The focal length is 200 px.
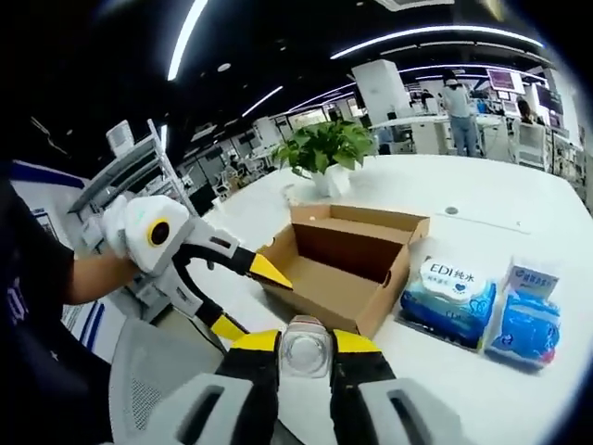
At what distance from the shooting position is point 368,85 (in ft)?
12.748

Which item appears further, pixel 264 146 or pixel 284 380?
pixel 264 146

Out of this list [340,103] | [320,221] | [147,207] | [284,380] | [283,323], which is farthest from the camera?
[340,103]

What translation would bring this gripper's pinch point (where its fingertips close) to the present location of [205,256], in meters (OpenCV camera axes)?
(-0.119, -0.038, 0.063)

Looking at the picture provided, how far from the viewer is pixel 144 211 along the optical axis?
0.412 ft

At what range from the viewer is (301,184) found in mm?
1091

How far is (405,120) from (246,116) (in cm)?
496.1

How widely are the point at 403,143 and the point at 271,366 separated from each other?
4.655 meters

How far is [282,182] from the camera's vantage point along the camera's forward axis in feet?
4.325

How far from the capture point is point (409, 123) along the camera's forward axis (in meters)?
2.379

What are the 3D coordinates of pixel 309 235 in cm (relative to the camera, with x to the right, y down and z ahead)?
(0.9, -1.0, 45.8)

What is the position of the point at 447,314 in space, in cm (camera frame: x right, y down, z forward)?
(19.3, 10.1, 19.9)

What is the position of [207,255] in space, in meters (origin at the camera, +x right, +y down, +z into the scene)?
(-0.104, 0.016, 0.189)

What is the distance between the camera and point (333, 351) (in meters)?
0.087

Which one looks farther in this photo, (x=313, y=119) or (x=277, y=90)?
(x=313, y=119)

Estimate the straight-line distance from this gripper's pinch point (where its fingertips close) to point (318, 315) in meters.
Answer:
0.166

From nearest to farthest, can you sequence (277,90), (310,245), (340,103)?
(310,245)
(277,90)
(340,103)

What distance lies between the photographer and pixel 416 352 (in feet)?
0.699

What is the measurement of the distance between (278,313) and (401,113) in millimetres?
5380

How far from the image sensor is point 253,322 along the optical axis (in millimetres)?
379

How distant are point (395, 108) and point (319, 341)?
5.692 meters

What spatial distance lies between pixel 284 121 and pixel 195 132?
2.847m

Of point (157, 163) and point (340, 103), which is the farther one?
point (340, 103)

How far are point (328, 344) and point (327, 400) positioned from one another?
0.671 feet

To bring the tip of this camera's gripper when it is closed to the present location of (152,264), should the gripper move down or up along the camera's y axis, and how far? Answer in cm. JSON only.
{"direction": "up", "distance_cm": 3.3}

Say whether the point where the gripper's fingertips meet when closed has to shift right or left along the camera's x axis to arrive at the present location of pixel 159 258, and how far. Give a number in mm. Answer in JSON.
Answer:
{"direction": "left", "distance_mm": 150}

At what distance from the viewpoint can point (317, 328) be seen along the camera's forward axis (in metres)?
0.107
